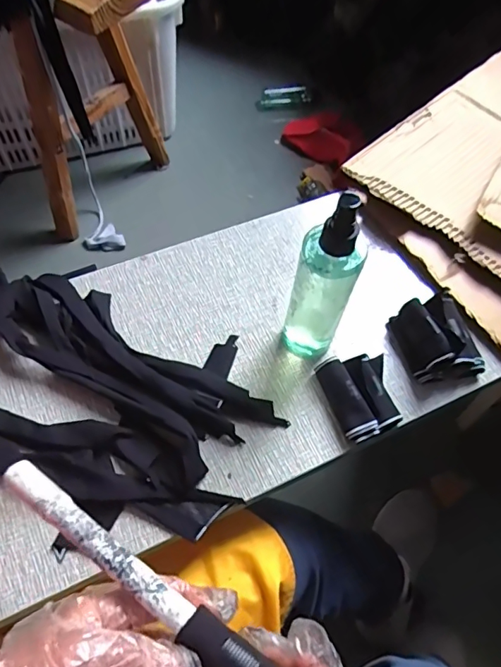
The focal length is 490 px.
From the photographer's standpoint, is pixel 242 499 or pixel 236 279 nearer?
pixel 242 499

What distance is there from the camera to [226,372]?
0.460m

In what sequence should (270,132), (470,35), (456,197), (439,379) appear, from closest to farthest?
(439,379) → (456,197) → (470,35) → (270,132)

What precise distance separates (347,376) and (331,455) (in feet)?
0.235

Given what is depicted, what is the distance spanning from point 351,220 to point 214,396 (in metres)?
0.200

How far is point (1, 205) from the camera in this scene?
1.194 m

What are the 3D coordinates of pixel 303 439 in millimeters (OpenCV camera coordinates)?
(48, 95, 437)

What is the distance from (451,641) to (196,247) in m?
0.699

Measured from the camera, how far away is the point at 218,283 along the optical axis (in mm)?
517

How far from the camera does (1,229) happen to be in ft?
3.828

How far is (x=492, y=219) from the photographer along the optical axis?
21.09 inches

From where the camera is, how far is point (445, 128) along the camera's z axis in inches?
25.66

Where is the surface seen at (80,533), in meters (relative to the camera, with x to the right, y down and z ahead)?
(-0.096, 0.113, 0.276)

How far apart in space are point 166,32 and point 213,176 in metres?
0.359

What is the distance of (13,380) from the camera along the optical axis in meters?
0.450

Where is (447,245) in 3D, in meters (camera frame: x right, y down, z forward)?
(0.218, -0.097, 0.542)

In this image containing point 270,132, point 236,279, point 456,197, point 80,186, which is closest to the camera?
point 236,279

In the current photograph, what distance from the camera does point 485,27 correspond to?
106.0cm

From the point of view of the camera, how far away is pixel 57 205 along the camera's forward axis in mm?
1076

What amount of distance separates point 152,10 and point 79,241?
0.512 metres

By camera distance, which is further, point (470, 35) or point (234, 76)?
point (234, 76)

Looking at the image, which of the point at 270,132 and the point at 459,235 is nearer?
the point at 459,235

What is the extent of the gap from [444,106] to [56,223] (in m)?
0.858
